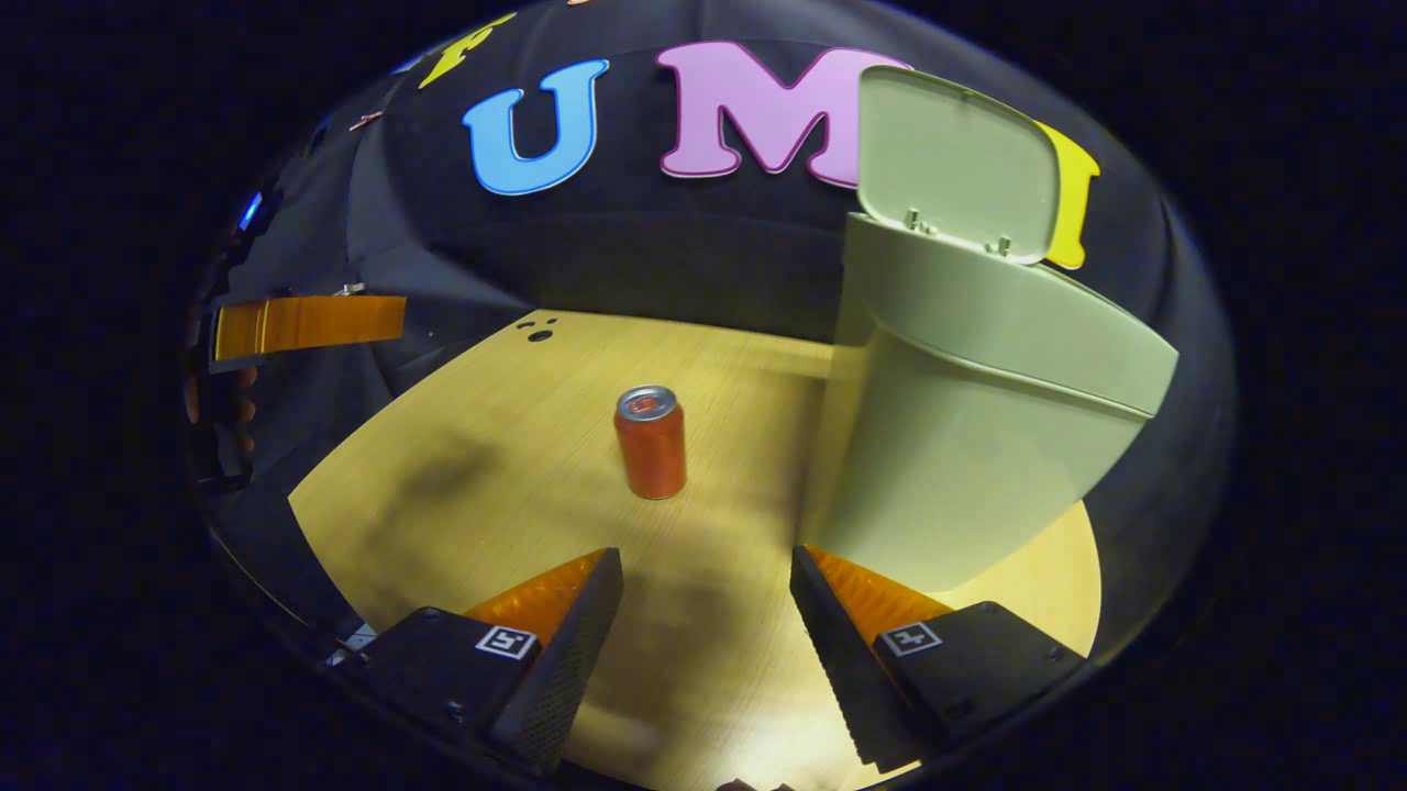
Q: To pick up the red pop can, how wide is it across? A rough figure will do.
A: 6cm.
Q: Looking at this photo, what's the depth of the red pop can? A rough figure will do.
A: 30cm.
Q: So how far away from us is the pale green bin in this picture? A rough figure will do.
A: 10cm.
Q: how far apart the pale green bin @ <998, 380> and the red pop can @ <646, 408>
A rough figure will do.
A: 26cm.
